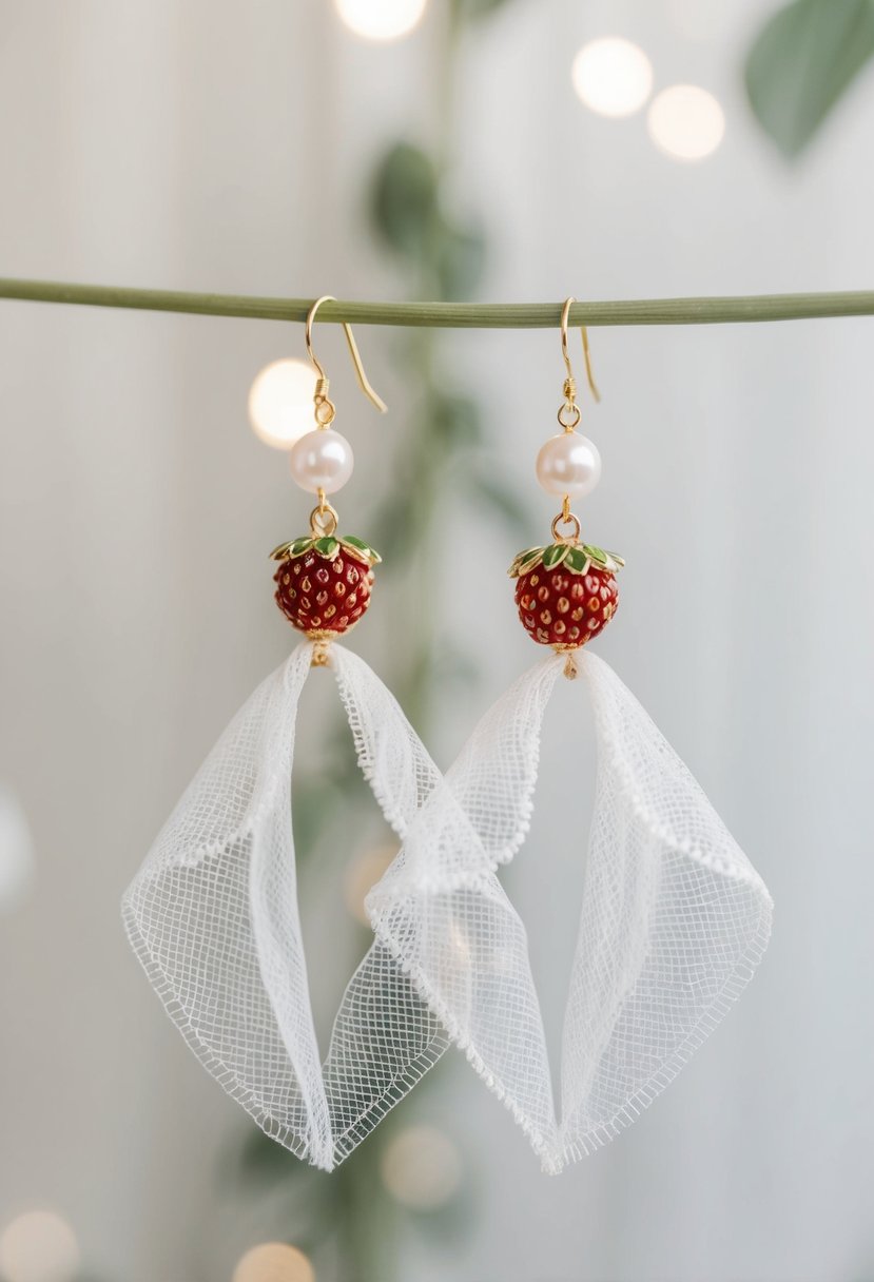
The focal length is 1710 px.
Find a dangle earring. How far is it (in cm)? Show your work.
Position in the image: (251, 860)
Opposite edges: (271, 1135), (315, 303)
Apparent size = sqrt((315 - 271)^2 + (1135 - 303)^2) = 833 px
Real size: about 9.4 cm
Distance = focal length * real size / apparent size = 1710 * 9.4 / 833 = 19.3 cm
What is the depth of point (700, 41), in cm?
22.1
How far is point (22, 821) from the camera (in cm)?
23.2
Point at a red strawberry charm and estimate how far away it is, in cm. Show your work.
Position in the image: (565, 593)
Opposite edges: (529, 636), (602, 549)
Apparent size = sqrt((602 - 529)^2 + (636 - 549)^2) = 114 px
Real size: about 1.2 cm
Distance = focal length * real size / apparent size = 1710 * 1.2 / 114 = 18.0 cm
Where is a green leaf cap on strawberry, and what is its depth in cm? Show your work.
Position in the image: (566, 559)
Opposite edges: (512, 561), (622, 558)
Apparent size = sqrt((622 - 512)^2 + (561 - 558)^2) = 110 px
Real size: about 1.2 cm
Distance = focal length * real size / apparent size = 1710 * 1.2 / 110 = 18.7 cm
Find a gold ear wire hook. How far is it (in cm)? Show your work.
Position in the image: (351, 350)
Opposite edges: (310, 308), (381, 413)
Apparent size = sqrt((381 - 310)^2 + (413 - 308)^2) = 127 px
Real size: about 1.4 cm
Distance = focal length * real size / apparent size = 1710 * 1.4 / 127 = 18.9 cm
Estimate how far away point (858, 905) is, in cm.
22.6
